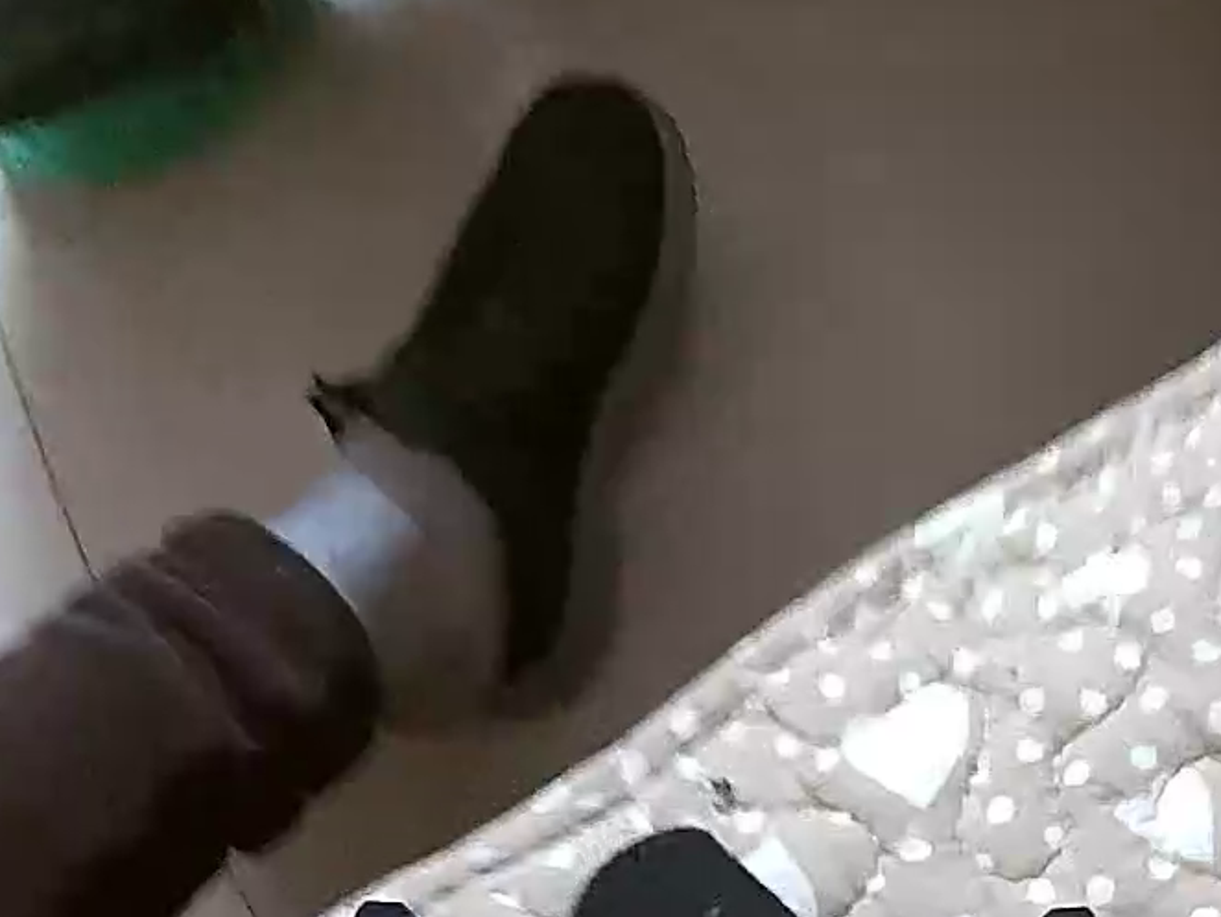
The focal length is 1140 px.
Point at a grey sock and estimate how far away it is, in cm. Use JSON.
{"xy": [393, 526], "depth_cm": 33.3}
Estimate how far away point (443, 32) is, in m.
0.47
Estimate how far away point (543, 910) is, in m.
0.14
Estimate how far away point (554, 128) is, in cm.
39.3
